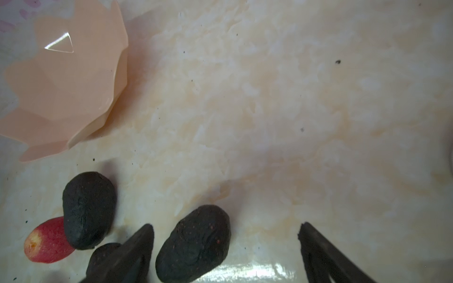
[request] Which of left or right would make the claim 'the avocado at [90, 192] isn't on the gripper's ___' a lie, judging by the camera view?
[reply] Left
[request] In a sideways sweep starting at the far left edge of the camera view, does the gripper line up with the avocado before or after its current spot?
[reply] Before
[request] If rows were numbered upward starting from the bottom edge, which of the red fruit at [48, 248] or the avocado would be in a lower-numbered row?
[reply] The red fruit
